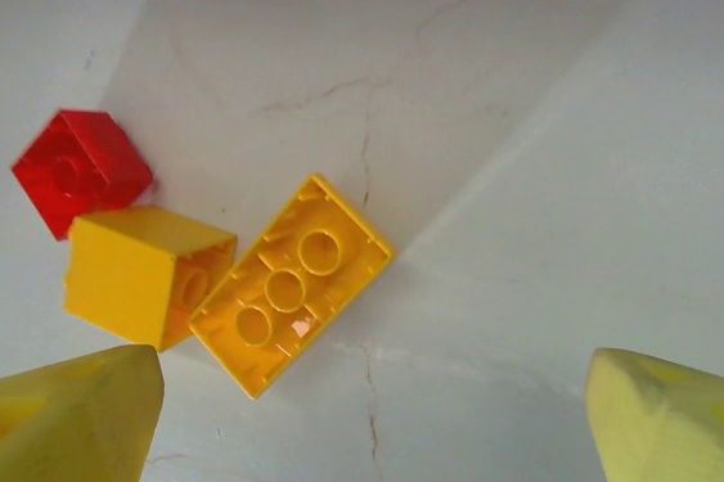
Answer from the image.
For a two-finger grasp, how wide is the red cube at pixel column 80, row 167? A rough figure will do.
4 centimetres
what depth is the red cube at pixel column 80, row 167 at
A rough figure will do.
16 centimetres
